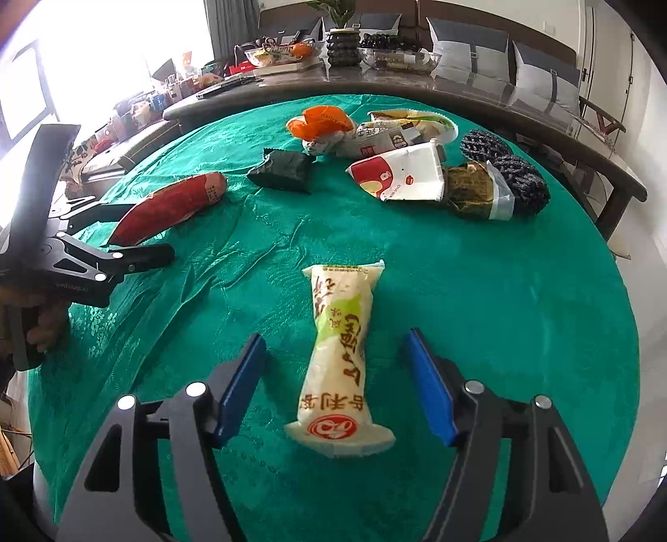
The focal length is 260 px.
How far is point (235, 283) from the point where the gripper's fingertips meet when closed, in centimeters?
6.8

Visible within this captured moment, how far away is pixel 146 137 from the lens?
0.61 m

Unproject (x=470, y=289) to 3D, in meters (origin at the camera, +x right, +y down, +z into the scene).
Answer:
(0.079, 0.008, 0.132)

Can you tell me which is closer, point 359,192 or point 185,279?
point 185,279

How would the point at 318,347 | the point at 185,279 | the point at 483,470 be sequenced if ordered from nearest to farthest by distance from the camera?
the point at 483,470
the point at 318,347
the point at 185,279

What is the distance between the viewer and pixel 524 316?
118 millimetres

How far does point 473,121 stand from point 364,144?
0.30 meters

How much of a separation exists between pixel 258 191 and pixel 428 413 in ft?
0.65

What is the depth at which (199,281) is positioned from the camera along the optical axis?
14.6 cm

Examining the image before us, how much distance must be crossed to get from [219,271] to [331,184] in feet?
0.36

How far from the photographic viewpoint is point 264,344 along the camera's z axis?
0.11 metres

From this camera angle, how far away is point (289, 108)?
0.36 m

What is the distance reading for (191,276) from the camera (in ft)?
0.49

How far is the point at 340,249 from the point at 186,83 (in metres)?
1.32

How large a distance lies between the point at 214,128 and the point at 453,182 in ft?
1.25

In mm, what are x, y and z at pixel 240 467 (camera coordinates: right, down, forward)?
(-40, 84, 84)

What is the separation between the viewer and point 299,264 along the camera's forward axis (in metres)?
0.15

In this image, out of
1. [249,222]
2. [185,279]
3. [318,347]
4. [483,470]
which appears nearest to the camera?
[483,470]

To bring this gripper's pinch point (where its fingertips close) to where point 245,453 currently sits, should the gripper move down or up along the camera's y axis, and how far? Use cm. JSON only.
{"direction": "down", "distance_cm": 4.1}

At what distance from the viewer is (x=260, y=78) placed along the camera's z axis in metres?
0.51

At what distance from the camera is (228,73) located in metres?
1.25

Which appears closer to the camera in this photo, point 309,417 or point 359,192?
point 309,417

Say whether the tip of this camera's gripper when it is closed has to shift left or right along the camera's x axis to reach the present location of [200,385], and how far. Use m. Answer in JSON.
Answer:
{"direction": "left", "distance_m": 0.043}

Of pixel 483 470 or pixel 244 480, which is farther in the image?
pixel 244 480

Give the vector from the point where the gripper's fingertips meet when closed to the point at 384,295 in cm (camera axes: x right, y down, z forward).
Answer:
(2.6, -2.6, 0.5)

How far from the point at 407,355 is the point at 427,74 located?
27.16 inches

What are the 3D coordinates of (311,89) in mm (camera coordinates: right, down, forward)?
(-40, -357, 396)
